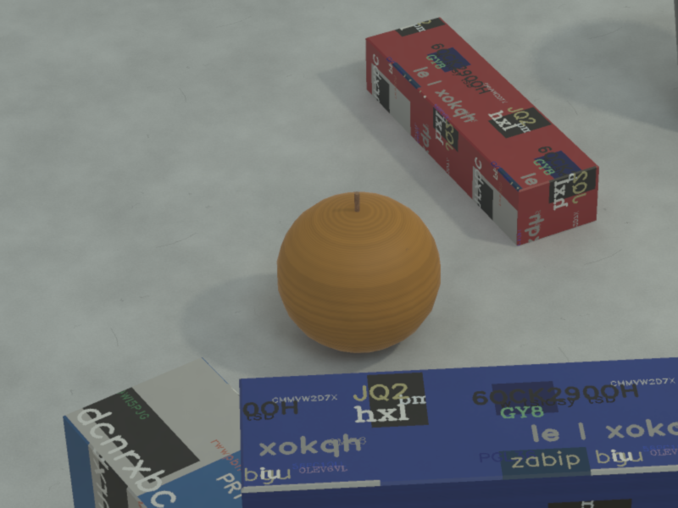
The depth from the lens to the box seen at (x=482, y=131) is 1.203 metres.
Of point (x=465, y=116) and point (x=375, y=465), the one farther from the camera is point (x=465, y=116).
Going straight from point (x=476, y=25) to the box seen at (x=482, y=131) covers 0.171 metres.
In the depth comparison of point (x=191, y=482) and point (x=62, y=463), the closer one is point (x=191, y=482).
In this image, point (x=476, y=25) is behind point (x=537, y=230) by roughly 0.178 metres.
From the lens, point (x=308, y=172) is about 1.240 metres away.
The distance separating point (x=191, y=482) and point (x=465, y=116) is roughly 0.446 metres.
